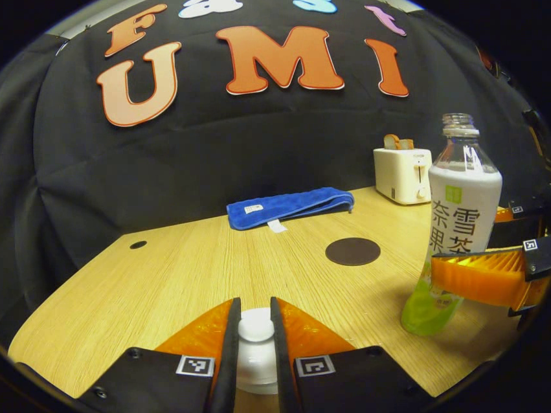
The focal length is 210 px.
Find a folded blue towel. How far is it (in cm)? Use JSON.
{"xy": [291, 206], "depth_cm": 57.0}
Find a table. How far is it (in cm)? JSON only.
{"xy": [174, 276], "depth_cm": 36.1}
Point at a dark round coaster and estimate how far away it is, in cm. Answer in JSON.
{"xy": [353, 251], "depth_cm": 32.2}
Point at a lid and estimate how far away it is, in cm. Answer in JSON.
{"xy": [256, 348], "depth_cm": 9.2}
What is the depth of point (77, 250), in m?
0.576
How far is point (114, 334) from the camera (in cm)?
19.3
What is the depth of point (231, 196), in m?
0.659
